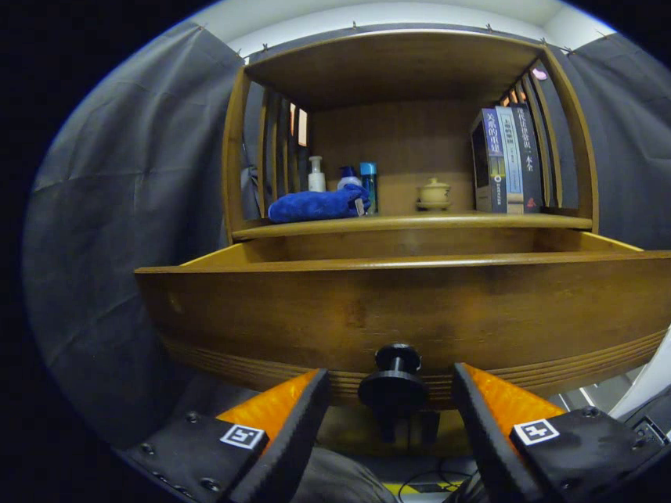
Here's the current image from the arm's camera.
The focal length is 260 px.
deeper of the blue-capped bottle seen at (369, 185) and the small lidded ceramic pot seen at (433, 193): blue-capped bottle
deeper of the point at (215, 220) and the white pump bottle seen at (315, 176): point at (215, 220)
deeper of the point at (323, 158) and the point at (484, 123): point at (323, 158)
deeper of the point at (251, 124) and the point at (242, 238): point at (251, 124)
